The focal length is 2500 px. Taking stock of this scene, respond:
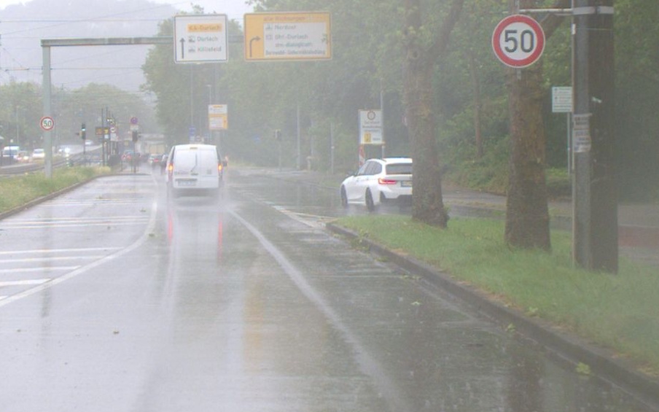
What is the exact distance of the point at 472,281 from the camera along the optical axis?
27830mm

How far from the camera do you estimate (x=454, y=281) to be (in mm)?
28818

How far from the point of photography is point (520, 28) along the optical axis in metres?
28.1

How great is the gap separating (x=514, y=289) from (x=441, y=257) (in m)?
8.10

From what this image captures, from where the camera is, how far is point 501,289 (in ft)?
92.8

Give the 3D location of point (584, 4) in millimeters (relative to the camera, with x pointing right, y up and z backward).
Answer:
(3100, 2436, -30482)

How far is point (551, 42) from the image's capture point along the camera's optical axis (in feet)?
92.4

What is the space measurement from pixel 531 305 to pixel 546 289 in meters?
0.62

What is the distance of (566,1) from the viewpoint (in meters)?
28.1

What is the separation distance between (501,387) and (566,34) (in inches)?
157

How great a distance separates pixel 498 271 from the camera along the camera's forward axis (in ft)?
87.7

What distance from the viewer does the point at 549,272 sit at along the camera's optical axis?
26714mm

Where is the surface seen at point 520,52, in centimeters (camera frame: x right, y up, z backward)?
(214, 171, -2814)

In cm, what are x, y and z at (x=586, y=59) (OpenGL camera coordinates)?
(287, 163, -2804)

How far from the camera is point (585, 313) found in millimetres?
20397
